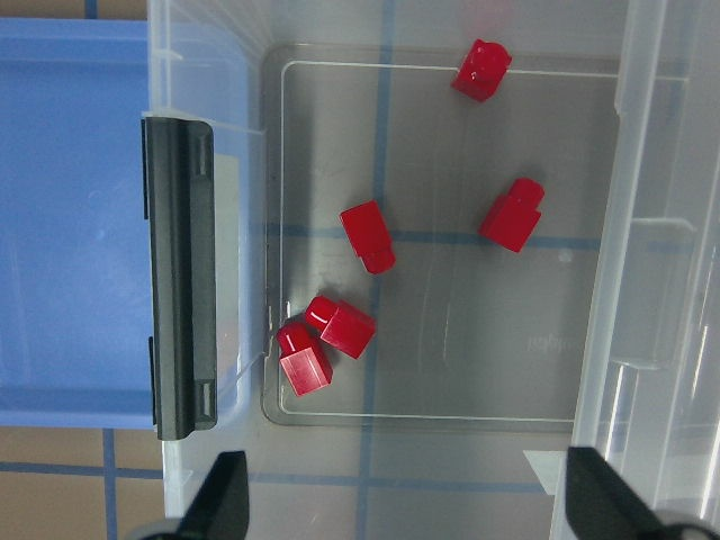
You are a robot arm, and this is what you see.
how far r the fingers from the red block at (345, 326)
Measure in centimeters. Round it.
26
